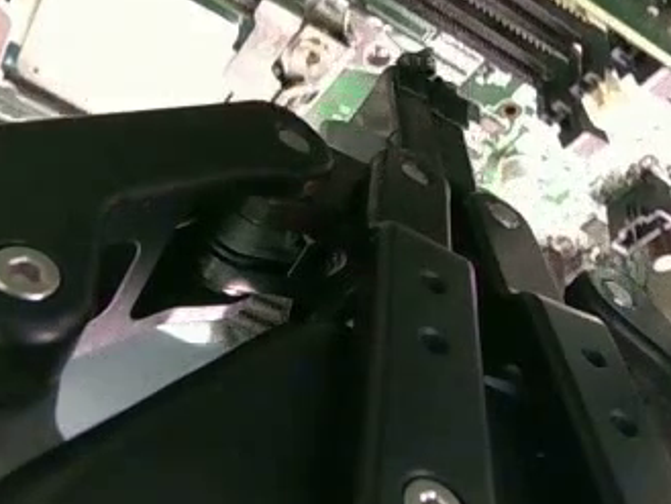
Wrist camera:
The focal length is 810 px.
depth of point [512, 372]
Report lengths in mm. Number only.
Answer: 97
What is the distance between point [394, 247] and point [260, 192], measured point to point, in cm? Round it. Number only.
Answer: 2
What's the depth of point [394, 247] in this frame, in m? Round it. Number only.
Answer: 0.09
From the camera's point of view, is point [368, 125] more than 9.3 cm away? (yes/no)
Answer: yes
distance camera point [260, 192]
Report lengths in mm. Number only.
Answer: 104
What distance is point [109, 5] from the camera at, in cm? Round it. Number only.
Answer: 16
